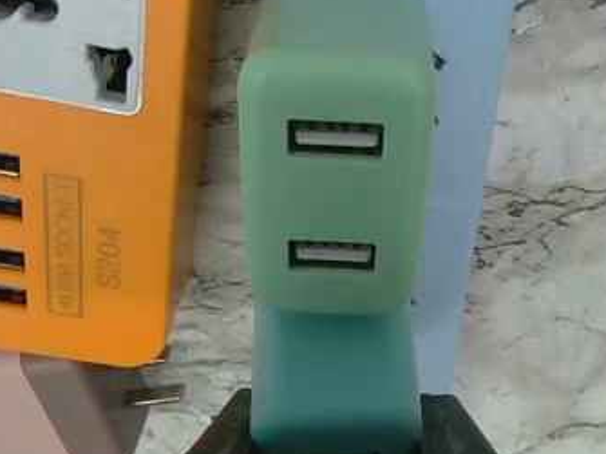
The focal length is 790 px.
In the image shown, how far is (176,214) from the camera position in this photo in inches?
6.38

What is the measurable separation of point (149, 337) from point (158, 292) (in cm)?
1.3

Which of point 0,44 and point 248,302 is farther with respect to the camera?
point 248,302

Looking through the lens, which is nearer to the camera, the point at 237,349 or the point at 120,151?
the point at 120,151

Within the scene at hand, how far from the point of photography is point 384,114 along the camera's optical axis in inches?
4.01

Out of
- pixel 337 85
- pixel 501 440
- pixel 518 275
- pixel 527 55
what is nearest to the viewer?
pixel 337 85

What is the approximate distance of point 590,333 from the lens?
0.672ft

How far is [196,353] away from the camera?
217mm

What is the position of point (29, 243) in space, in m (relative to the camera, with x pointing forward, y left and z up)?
(0.167, 0.055, -0.004)

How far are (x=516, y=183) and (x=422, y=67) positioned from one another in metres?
0.09

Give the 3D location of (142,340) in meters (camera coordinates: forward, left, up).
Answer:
(0.177, 0.035, -0.025)

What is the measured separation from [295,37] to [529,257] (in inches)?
4.40

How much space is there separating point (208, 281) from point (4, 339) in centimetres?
5.1

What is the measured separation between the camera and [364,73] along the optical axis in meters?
0.10

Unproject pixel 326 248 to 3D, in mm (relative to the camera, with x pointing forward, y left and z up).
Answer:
(113, -4, -3)

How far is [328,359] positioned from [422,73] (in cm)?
4.5

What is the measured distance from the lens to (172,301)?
178mm

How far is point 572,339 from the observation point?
0.677ft

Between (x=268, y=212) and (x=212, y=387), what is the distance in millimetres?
124

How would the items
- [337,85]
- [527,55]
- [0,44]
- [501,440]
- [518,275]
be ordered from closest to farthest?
[337,85] < [0,44] < [527,55] < [518,275] < [501,440]

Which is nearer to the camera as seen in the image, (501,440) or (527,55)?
(527,55)

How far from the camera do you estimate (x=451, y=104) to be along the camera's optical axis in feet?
0.48

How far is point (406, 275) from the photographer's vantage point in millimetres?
114
